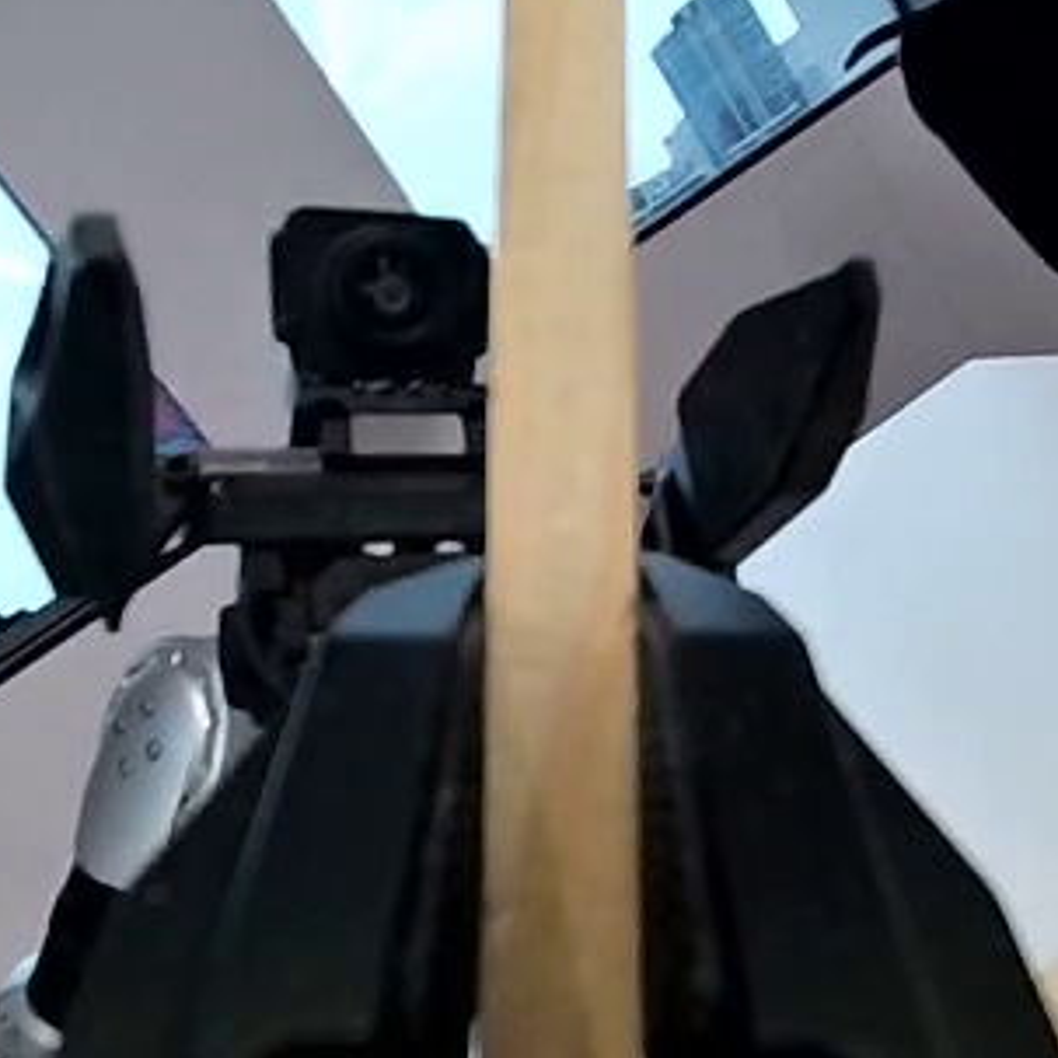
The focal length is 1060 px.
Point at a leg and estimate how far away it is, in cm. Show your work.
Location: (563, 197)
Edges: (487, 553), (637, 553)
Apparent size = 637 - 487 = 150 px
Physical size ≈ 1.2 cm
Depth = focal length × physical size / apparent size = 1060 × 1.2 / 150 = 8.5 cm
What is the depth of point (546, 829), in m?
0.079
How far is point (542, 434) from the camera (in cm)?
8.8
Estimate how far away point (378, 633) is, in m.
0.079
